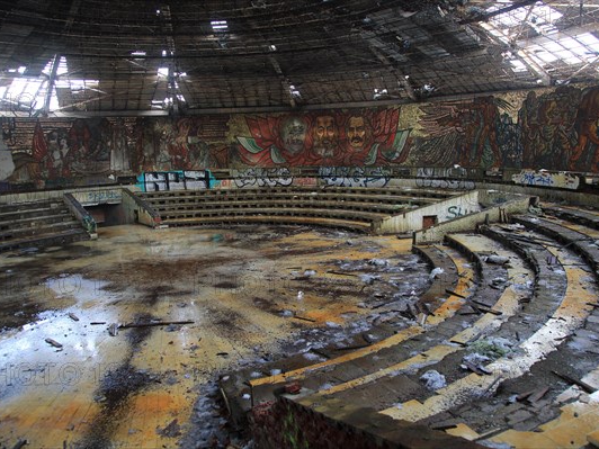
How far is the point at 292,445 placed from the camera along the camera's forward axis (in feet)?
15.4

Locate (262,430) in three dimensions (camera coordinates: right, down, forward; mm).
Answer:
(-441, 2488, 5493)

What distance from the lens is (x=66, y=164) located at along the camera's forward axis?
27046 millimetres

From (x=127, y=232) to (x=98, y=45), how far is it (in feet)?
28.7

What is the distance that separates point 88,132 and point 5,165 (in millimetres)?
4773

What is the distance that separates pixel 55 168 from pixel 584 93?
90.2 ft

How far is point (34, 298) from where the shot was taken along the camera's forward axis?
41.2 ft

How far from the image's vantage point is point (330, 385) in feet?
21.2

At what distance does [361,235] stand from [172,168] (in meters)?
14.8

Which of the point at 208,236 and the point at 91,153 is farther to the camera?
the point at 91,153

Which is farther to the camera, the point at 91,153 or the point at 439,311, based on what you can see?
the point at 91,153

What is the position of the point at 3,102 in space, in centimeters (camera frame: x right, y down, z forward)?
(-1584, -652, 2452)

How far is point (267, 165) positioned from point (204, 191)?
14.7 ft

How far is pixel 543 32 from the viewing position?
17.9 metres

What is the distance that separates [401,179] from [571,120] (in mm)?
8766

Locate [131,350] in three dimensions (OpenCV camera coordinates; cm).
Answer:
(-334, 250, 906)

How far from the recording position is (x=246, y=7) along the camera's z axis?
18.3 meters

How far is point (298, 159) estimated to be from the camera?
29580mm

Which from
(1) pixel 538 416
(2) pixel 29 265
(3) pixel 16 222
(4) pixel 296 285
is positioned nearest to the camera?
(1) pixel 538 416

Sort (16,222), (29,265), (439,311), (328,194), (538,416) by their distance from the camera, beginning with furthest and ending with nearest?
(328,194)
(16,222)
(29,265)
(439,311)
(538,416)

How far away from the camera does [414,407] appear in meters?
5.41

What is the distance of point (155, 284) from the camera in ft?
44.9
